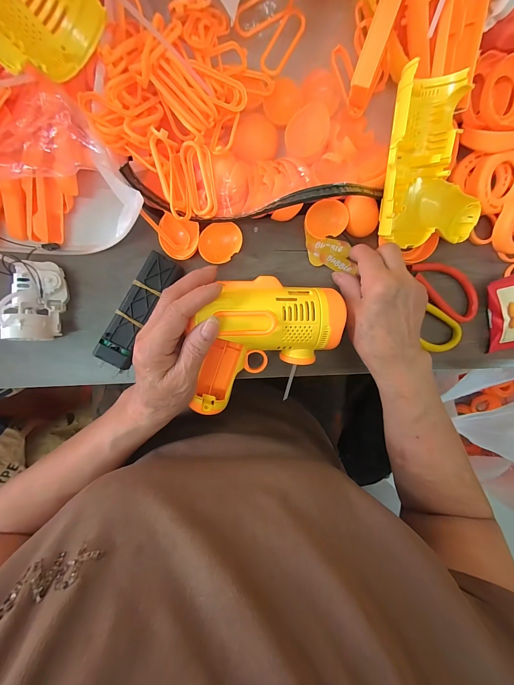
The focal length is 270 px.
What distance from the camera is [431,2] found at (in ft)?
0.672

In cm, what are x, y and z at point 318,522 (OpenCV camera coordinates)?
(4.0, 11.8, 18.0)

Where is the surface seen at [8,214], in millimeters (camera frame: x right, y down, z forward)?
(-215, -111, 238)

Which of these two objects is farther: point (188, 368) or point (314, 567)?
point (188, 368)

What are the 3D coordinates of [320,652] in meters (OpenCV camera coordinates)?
(0.030, 0.146, 0.129)

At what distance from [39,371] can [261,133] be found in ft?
0.988

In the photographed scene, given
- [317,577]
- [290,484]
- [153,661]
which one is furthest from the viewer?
[290,484]

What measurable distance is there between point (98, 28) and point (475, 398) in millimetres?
823

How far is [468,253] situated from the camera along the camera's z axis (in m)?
0.316

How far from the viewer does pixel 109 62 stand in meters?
0.194

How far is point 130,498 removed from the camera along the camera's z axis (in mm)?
184

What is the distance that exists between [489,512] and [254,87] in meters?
0.455

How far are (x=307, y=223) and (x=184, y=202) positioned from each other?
0.118 metres

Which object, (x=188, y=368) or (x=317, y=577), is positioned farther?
(x=188, y=368)

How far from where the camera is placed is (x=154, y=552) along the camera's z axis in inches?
6.36

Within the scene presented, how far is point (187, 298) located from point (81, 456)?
0.170m

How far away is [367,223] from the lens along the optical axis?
0.280 meters

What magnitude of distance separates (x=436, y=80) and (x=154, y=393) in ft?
1.117

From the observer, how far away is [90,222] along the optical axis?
0.256 metres

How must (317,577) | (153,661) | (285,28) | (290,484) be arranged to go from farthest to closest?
(285,28) > (290,484) > (317,577) > (153,661)

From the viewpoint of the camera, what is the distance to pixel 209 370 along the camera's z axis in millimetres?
273

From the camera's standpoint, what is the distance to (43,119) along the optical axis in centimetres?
20.4
